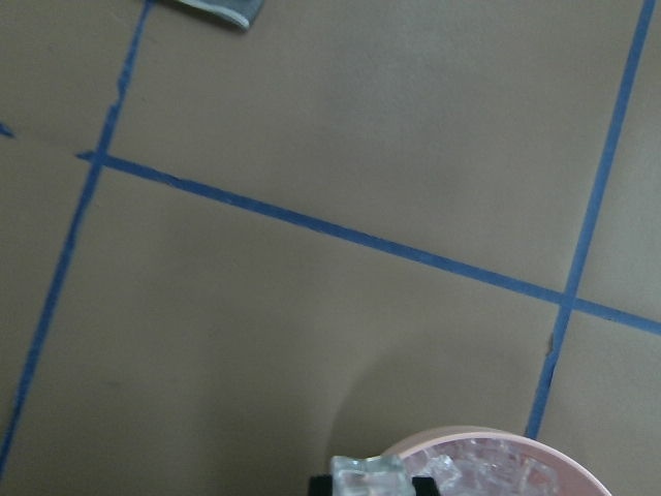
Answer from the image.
- What distance separates pixel (50, 95) from the camera? A rough figure will do.
- 40 cm
- What distance separates pixel (364, 319) from the camera? A rough figure will do.
- 39 cm
- Please report the distance between the lens and pixel (543, 58). A rough figure will do.
- 40 cm
- From the camera, how far is pixel (256, 112)? A rough figure will do.
- 40 cm
- the depth at pixel (493, 73)? A rough figure will do.
- 40 cm
- what depth is pixel (96, 177) at
A rough figure will do.
- 40 cm
